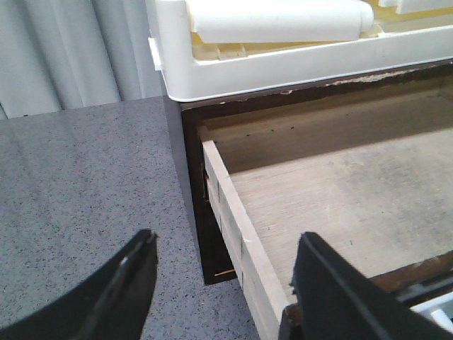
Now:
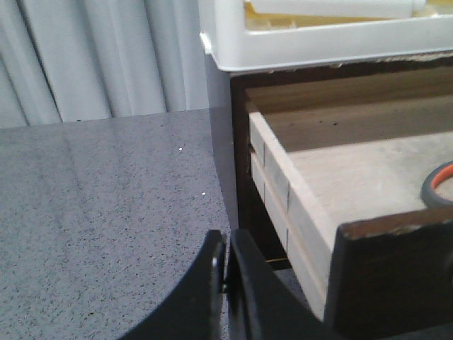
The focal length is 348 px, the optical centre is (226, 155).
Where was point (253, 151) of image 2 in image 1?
[208, 179]
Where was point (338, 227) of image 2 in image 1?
[284, 310]
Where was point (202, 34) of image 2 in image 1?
[150, 39]
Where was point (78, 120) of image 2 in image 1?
[25, 115]
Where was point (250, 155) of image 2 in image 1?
[205, 181]
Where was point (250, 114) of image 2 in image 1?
[204, 143]
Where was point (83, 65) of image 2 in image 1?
[24, 57]
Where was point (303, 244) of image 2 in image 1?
[257, 295]
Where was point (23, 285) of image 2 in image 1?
out of view
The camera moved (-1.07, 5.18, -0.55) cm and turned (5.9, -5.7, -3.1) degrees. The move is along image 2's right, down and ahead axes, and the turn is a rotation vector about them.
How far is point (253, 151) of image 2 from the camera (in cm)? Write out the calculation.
In image 1: (208, 179)
Lens distortion: small
Corrected for the turn = (208, 179) rotated by (-5.9, 5.7, 3.1) degrees = (240, 215)
Shift in y = 215 - 151 = 64 px
Pixels from centre = 215 - 155 = 60 px
Depth = (focal length * move down - pixels from centre * move ahead) / shift = (348 * 5.18 - 60 * (-0.55)) / 64 = (1802.64 - (-33)) / 64 = 1835.64 / 64 = 28.7 cm
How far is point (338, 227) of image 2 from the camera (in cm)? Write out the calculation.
In image 1: (284, 310)
Lens distortion: small
Corrected for the turn = (284, 310) rotated by (-5.9, 5.7, 3.1) degrees = (314, 363)
Shift in y = 363 - 227 = 136 px
Pixels from centre = 363 - 155 = 208 px
Depth = (focal length * move down - pixels from centre * move ahead) / shift = (348 * 5.18 - 208 * (-0.55)) / 136 = (1802.64 - (-114.4)) / 136 = 1917.04 / 136 = 14.1 cm
